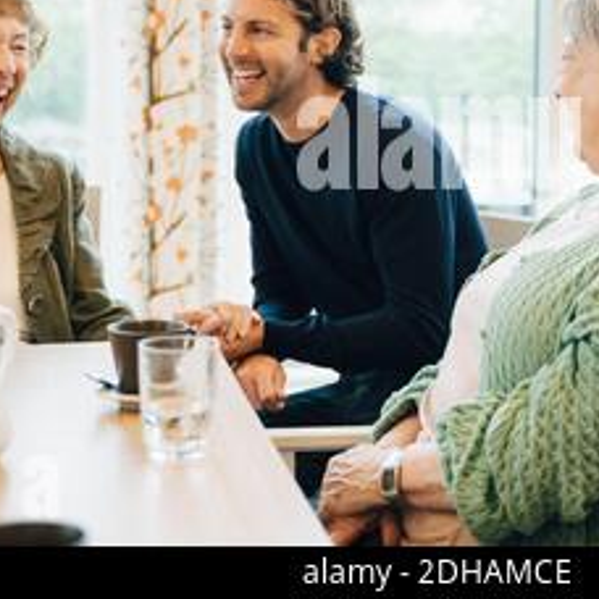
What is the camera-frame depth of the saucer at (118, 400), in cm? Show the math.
Edges: (98, 395), (139, 404)
True span across the line of sight ≈ 5.0 cm
Span in pixels = √((139 - 98)² + (404 - 395)²) = 42 px
Focal length ≈ 1300 px
Depth = focal length · true span / span in pixels = 1300 · 5.0 / 42 = 154.8 cm
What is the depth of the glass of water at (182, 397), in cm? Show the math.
Edges: (178, 334), (178, 459)
True span across the line of sight ≈ 12.7 cm
Span in pixels = 459 - 334 = 125 px
Depth = focal length · true span / span in pixels = 1300 · 12.7 / 125 = 132.1 cm
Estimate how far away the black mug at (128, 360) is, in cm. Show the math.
Edges: (107, 331), (193, 331)
True span across the line of sight ≈ 10.2 cm
Span in pixels = 193 - 107 = 86 px
Depth = focal length · true span / span in pixels = 1300 · 10.2 / 86 = 154.2 cm
